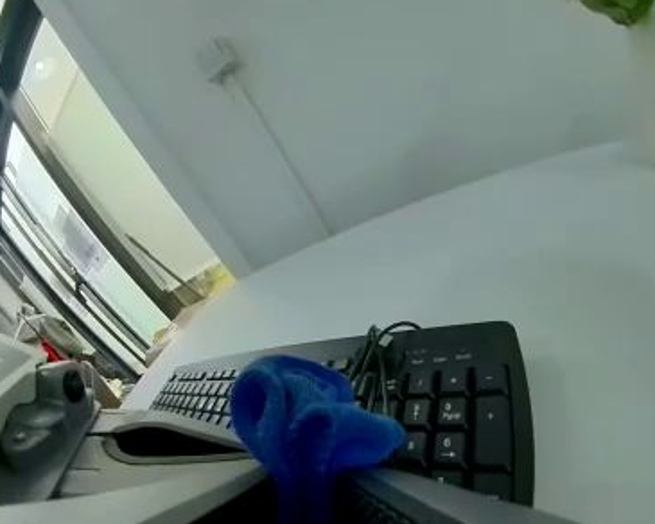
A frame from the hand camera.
How far does pixel (365, 463) lie from the point of view of this shot in cm? No need to be exact. Number only.
=> 8
Can you tell if pixel (506, 282) is more than 11 cm away from the camera? True or false?
=> True.
does pixel (250, 343) sit closer to the lens than pixel (90, 180) does
True or false?
=> True.
